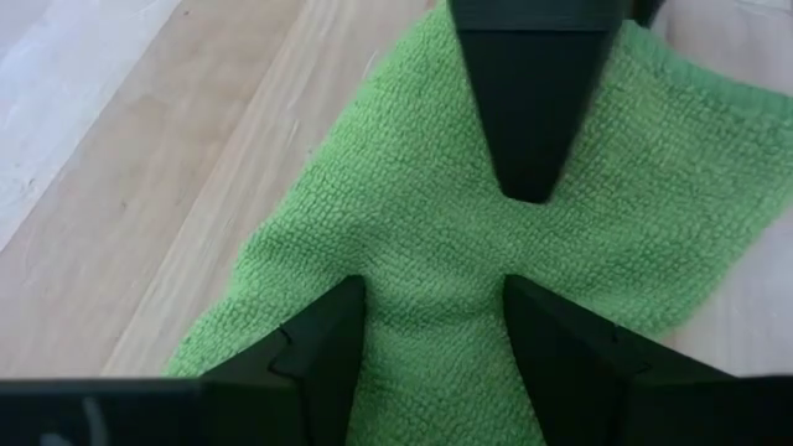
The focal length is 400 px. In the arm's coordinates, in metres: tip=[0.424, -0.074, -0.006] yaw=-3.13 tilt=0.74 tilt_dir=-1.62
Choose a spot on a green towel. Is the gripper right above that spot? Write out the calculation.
Green towel: at (428, 335)
Spot straight below the gripper: (436, 296)
Error right in the image ≈ -0.002 m
Error up in the image ≈ -0.010 m
Image right, in the arm's axes = (cos(yaw), sin(yaw)) = (cos(-3.13), sin(-3.13)) = (-1.000, -0.012)
Image up, in the arm's axes = (-sin(yaw), cos(yaw)) = (0.012, -1.000)
Move = error right · image right + error up · image up = -0.002 · (-1.000, -0.012) + (-0.010) · (0.012, -1.000) = (0.002, 0.010) m
New position = tip + move = (0.424, -0.074) + (0.002, 0.010) = (0.426, -0.064) m
Distance to move = √(0.002² + 0.010²) = 0.010 m
Lined up (within 0.02 m)? 0.010 < 0.02, so yes
